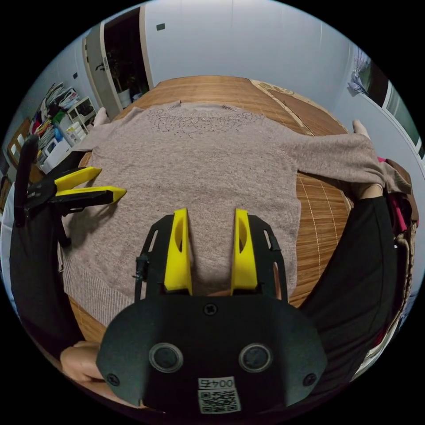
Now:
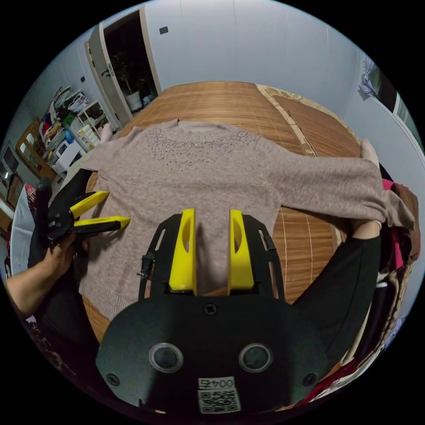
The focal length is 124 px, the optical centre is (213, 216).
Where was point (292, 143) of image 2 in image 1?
[293, 125]
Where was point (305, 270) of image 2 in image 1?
[330, 230]
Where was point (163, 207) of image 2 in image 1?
[172, 170]
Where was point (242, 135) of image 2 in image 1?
[247, 114]
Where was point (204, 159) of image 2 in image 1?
[214, 130]
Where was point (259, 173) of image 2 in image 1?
[271, 143]
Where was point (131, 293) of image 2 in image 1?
[130, 283]
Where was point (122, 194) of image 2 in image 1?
[121, 166]
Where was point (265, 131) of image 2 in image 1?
[267, 114]
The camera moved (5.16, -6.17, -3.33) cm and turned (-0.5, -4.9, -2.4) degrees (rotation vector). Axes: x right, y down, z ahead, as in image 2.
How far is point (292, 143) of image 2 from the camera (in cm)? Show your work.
In image 1: (293, 125)
Lens distortion: too large to triangulate
Depth by eye ≈ 29.0 cm
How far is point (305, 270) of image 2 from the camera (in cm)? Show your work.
In image 1: (330, 230)
Lens distortion: too large to triangulate
Depth by eye ≈ 17.2 cm
